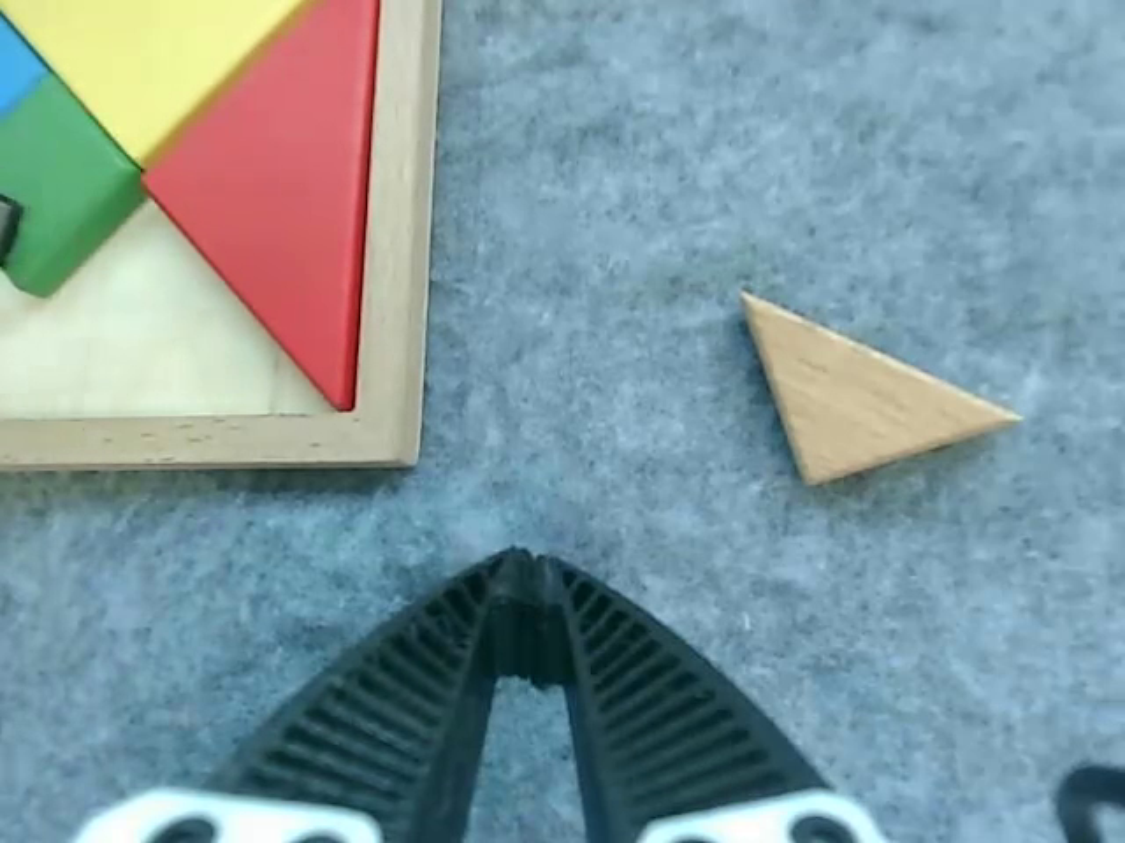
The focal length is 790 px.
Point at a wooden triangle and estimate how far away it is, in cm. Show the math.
Location: (862, 403)
Endpoints: (825, 482), (882, 353)
Size in the image = √((882 − 825)² + (482 − 353)²) = 141 px
True size ≈ 2.2 cm
Distance from the camera = focal length × true size ÷ size in the image = 790 × 2.2 ÷ 141 = 12.3 cm
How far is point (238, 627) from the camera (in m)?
0.145
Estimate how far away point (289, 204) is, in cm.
15.3
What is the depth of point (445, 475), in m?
0.144
